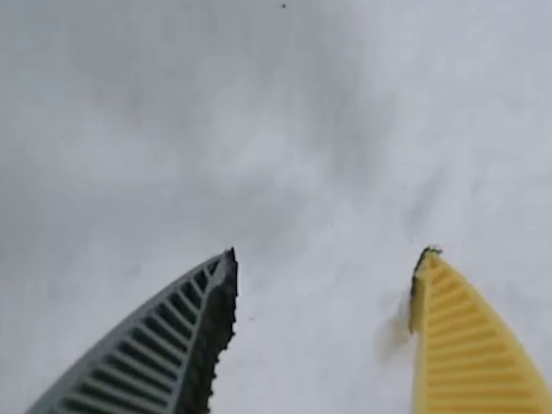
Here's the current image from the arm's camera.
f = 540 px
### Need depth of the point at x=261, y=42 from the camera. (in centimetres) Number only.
14

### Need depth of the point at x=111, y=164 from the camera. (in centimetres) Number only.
14

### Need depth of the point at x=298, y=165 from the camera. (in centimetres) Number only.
15

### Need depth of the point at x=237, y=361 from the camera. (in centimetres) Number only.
16

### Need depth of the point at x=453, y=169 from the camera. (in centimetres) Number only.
15

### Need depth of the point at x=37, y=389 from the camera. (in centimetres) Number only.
16

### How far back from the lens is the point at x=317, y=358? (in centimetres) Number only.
16

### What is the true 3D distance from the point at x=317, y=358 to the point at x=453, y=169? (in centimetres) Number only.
7

